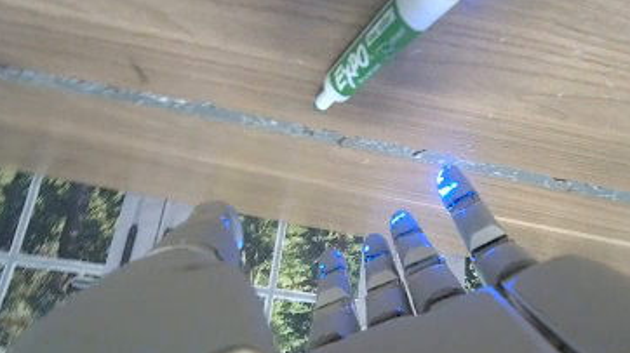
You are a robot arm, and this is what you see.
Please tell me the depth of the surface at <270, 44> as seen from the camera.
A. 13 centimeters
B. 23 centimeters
B
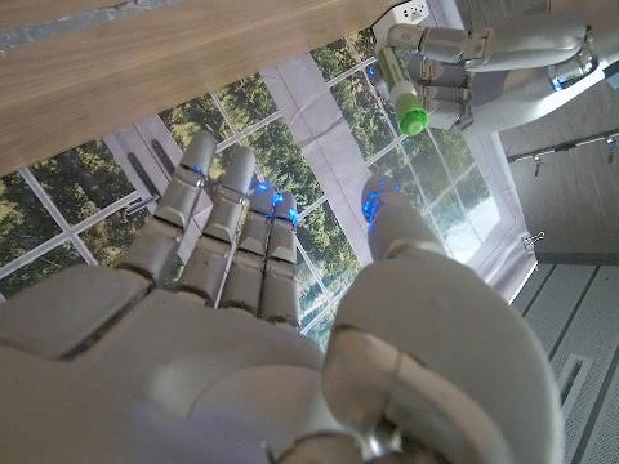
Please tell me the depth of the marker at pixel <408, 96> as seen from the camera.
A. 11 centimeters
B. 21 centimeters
B
